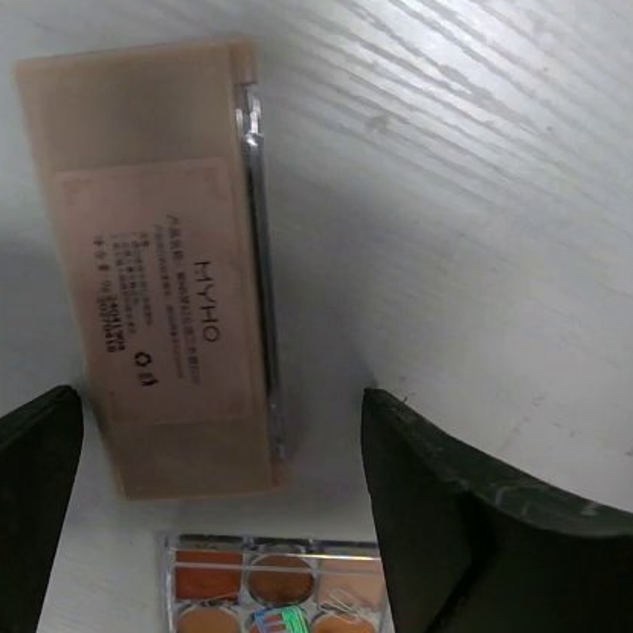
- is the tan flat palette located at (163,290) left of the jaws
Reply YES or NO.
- YES
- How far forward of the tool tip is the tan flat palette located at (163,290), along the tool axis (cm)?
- It's 0.8 centimetres.
